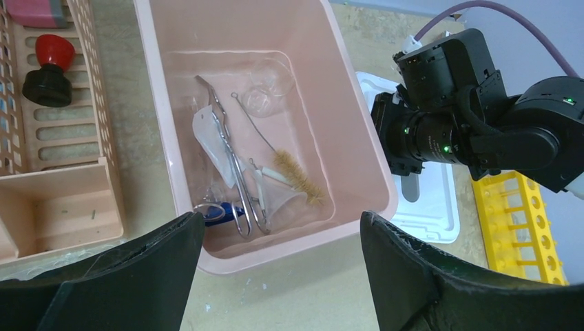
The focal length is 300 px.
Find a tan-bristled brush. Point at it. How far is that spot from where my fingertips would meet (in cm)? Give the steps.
Where the fingertips would meet: at (280, 218), depth ≈ 14.8 cm
Tan-bristled brush: at (286, 165), depth ≈ 40.1 cm
Ahead = object depth − fingertip depth = 40.1 − 14.8 = 25.3 cm
Right of the fingertips ≈ -0.5 cm
Down from the fingertips ≈ -2.9 cm
Total distance = √(ahead² + right² + down²) = √(25.3² + (-0.5)² + (-2.9)²) = 25.5 cm
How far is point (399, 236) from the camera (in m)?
0.105
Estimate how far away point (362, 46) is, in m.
0.569
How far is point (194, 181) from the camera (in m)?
0.372
